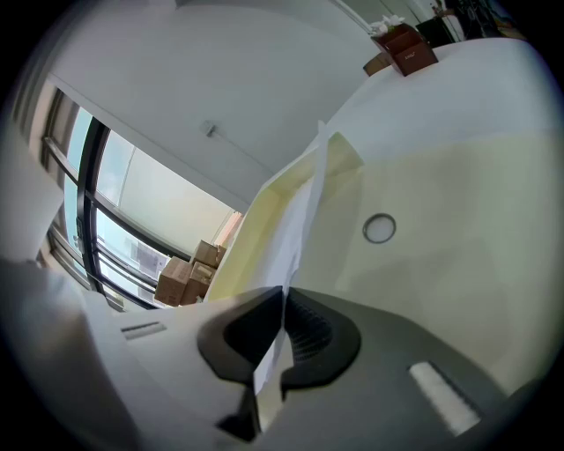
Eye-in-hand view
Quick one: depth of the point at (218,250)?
115.1 cm
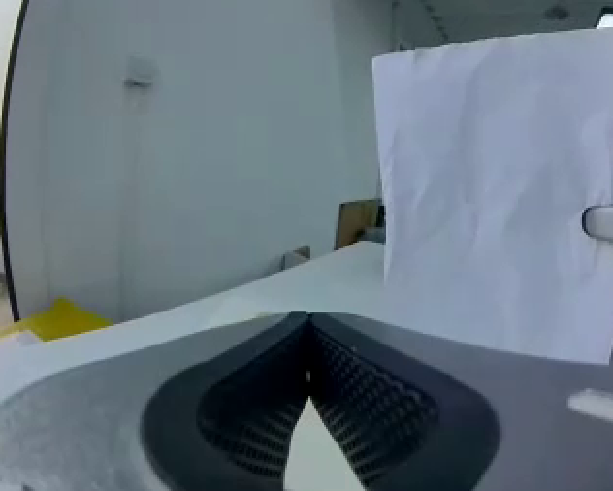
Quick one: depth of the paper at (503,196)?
20.1 cm
